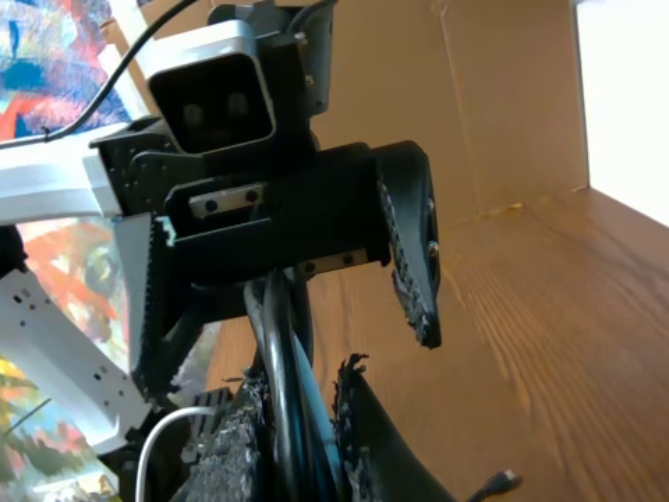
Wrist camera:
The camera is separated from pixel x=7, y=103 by 837 mm.
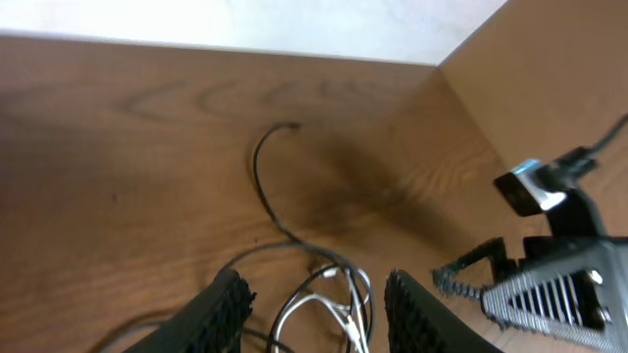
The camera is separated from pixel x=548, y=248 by 252 mm.
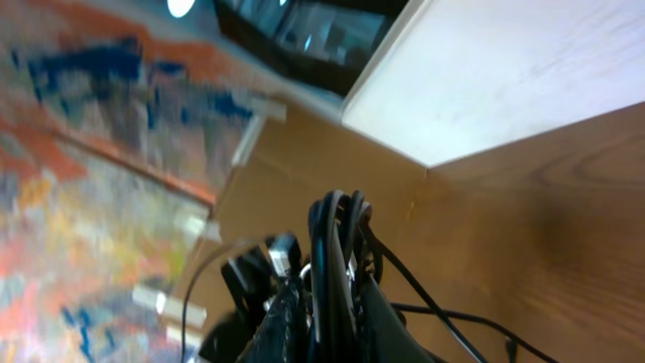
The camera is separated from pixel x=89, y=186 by 995 mm.
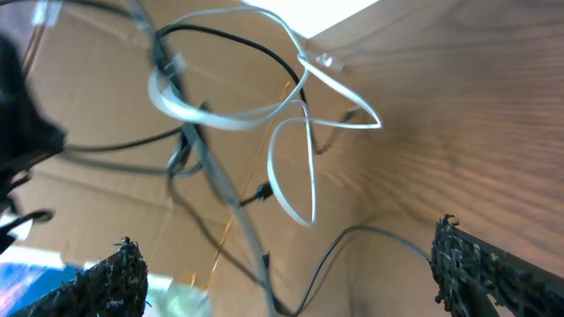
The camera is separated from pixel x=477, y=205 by 245 mm.
